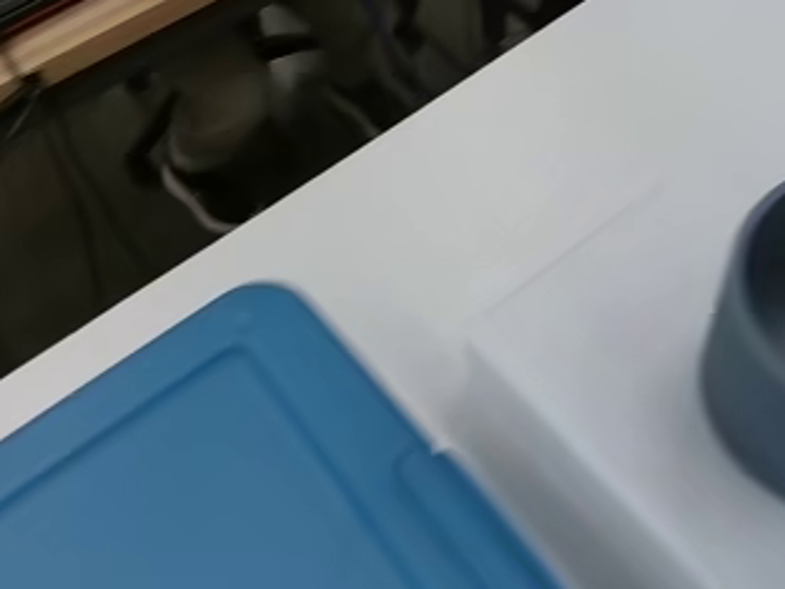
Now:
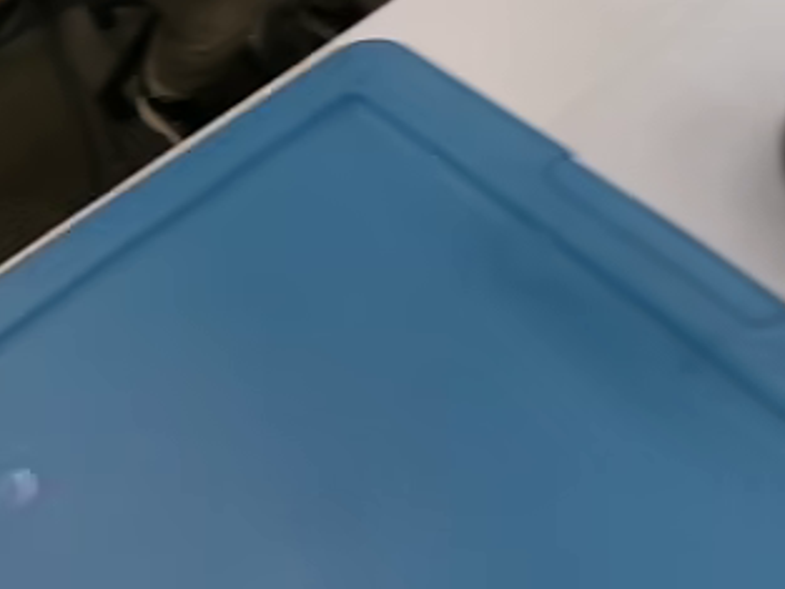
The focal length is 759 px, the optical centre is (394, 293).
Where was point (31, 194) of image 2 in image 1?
[54, 252]
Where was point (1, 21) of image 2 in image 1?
[11, 117]
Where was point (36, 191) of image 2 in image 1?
[59, 250]
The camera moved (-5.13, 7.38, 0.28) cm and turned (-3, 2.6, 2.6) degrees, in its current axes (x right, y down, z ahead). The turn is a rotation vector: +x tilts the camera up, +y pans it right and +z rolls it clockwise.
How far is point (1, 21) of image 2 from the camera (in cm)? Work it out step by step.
Same point in image 1: (11, 117)
Lens distortion: small
With the camera's turn undone = (11, 117) rotated by (3, -2.6, -2.6) degrees = (-48, 89)
Parallax in y = 89 - 21 = 68 px
Pixels from centre = 89 - 293 = -204 px
Depth = (focal length * move down - pixels from centre * move ahead) / parallax = (759 * 7.38 - (-204) * 0.28) / 68 = (5601.42 - (-57.12)) / 68 = 5658.54 / 68 = 83.2 cm
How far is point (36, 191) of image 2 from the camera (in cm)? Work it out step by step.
Same point in image 1: (59, 250)
Lens distortion: small
With the camera's turn undone = (59, 250) rotated by (3, -2.6, -2.6) degrees = (13, 225)
Parallax in y = 225 - 191 = 34 px
Pixels from centre = 225 - 293 = -68 px
Depth = (focal length * move down - pixels from centre * move ahead) / parallax = (759 * 7.38 - (-68) * 0.28) / 34 = (5601.42 - (-19.04)) / 34 = 5620.46 / 34 = 165.3 cm
